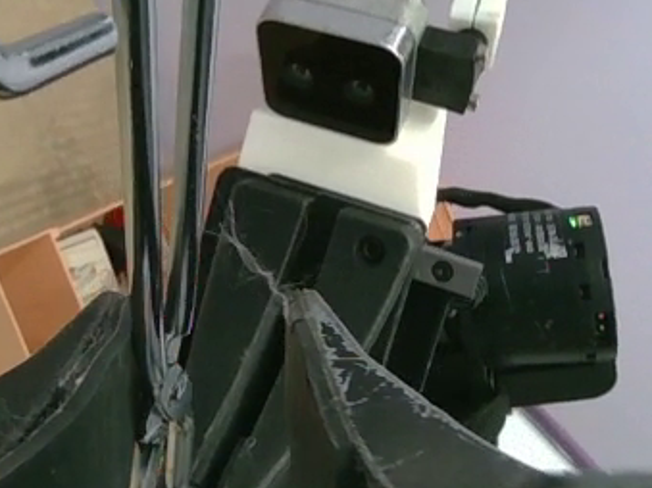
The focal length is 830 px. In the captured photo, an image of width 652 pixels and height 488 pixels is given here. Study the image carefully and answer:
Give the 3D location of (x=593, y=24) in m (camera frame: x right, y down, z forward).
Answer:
(0.219, -0.182, 0.687)

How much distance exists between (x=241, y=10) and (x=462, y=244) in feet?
1.824

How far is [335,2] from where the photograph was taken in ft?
0.701

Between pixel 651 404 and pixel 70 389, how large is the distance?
709mm

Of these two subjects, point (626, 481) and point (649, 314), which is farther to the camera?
point (649, 314)

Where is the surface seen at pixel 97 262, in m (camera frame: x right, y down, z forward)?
(-0.177, 0.014, 0.628)

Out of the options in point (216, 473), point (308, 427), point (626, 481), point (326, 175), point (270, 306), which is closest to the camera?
point (626, 481)

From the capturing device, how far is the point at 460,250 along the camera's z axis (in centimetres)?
29.9

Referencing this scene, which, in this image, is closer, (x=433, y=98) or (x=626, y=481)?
(x=626, y=481)

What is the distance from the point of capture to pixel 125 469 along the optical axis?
0.383 feet

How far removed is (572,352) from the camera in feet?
0.969

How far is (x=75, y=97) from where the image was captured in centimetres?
73.7

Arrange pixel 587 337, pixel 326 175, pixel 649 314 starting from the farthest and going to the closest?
pixel 649 314
pixel 587 337
pixel 326 175

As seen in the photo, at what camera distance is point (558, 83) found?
2.315 feet

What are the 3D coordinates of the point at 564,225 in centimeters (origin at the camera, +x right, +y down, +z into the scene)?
(8.3, -0.7, 30.0)

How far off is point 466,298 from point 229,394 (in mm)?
73

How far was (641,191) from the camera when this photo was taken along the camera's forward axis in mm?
698

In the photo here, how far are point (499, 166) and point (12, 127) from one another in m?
0.415

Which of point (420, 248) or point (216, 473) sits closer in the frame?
point (216, 473)

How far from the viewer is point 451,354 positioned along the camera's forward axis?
0.307 m

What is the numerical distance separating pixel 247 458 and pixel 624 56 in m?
0.591

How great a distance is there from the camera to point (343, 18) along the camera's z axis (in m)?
0.211
